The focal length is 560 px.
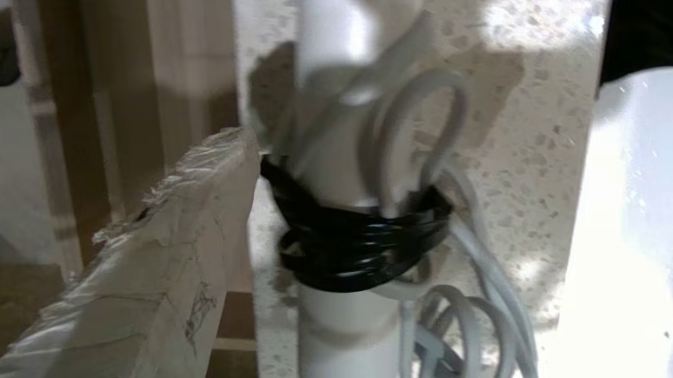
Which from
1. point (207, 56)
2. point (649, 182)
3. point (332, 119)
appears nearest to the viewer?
point (332, 119)

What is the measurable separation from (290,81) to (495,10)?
78 mm

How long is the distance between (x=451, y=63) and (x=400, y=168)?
55 mm

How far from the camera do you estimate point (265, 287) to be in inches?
9.50

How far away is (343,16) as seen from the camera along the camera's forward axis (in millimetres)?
151

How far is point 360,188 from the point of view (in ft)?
0.539

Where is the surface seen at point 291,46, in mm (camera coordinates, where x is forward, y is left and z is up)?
(205, 15, 51)

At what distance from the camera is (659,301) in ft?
1.158

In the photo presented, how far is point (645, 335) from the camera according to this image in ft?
1.180

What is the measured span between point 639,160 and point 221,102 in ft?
2.076

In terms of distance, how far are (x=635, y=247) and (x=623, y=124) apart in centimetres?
8.4

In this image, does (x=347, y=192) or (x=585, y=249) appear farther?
(x=585, y=249)

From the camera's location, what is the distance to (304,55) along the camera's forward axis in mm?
161

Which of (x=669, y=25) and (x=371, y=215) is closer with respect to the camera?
(x=371, y=215)

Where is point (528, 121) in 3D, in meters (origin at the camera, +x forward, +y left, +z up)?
(0.202, -0.072, 0.025)

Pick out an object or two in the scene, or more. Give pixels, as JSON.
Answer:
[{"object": "black tie", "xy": [353, 238]}]

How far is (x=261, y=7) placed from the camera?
20.2 cm

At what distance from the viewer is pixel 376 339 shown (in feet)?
0.587
